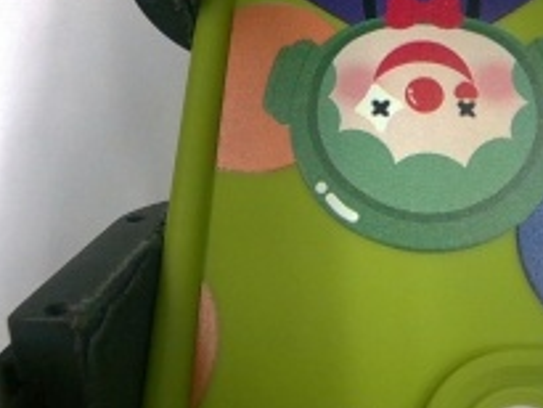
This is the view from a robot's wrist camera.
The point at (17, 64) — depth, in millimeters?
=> 221 mm, roughly.
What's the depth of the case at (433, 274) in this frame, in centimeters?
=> The camera is 7.2 cm from the case at (433, 274).
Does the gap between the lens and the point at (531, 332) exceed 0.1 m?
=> No
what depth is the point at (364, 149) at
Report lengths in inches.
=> Around 3.1 in.
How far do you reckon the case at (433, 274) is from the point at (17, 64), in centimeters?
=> About 19.4 cm, straight-line.
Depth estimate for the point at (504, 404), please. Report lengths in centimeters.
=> Close to 6.2 cm.
